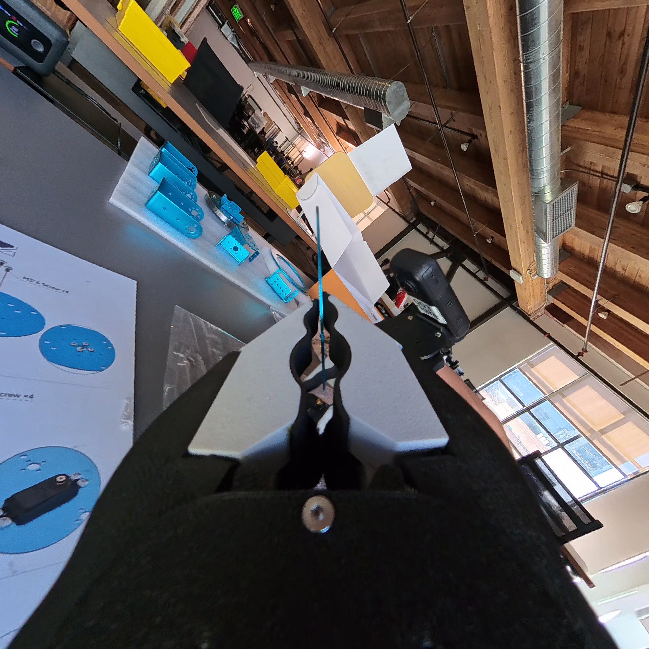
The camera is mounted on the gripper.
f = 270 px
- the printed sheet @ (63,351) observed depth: 0.15 m
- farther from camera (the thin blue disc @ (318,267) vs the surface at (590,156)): the surface at (590,156)
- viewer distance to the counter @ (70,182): 0.25 m
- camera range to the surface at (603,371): 4.90 m
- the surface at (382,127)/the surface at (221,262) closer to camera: the surface at (221,262)
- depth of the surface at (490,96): 2.61 m
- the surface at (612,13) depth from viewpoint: 2.06 m
